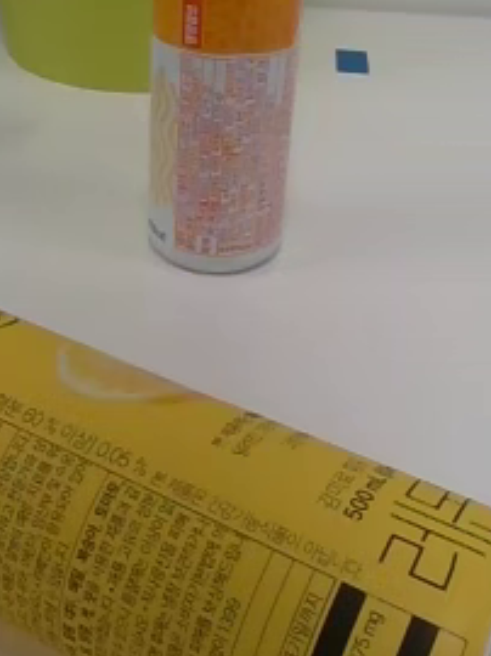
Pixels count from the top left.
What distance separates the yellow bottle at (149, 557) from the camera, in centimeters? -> About 18.3 centimeters.
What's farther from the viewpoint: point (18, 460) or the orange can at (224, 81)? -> Looks like the orange can at (224, 81).
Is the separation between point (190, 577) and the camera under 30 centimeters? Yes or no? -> Yes
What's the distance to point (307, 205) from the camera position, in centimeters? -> I'd say 41.1 centimeters.
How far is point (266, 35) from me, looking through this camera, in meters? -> It's 0.306 meters away.
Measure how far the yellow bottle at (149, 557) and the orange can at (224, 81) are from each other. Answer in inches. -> ~7.1 inches
